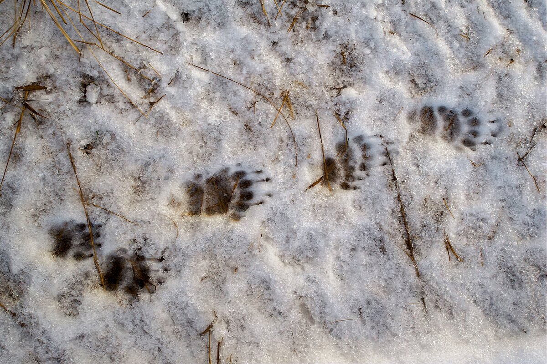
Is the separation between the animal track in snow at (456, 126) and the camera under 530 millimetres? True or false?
True.

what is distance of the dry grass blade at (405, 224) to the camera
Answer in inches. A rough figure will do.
About 12 inches.

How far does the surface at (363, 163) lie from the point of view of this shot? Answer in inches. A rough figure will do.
About 12 inches.

